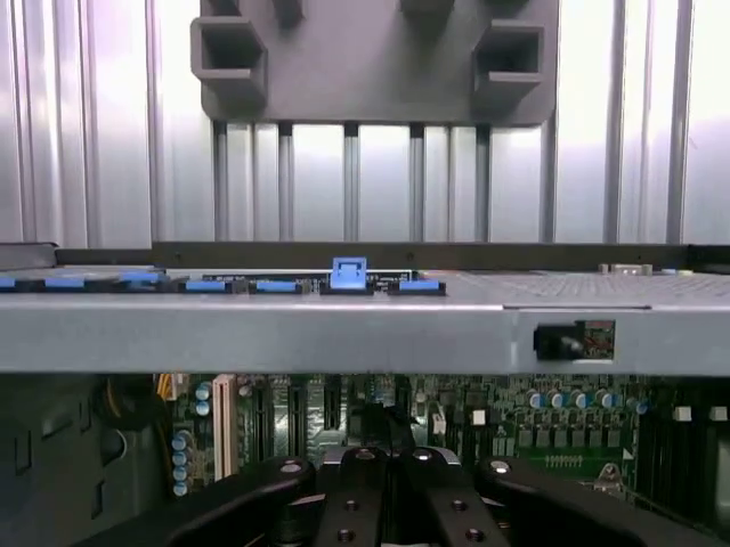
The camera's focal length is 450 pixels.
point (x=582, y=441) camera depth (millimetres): 254
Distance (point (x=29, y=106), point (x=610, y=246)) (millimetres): 352
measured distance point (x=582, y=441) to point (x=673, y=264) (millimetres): 114
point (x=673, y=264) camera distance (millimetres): 255
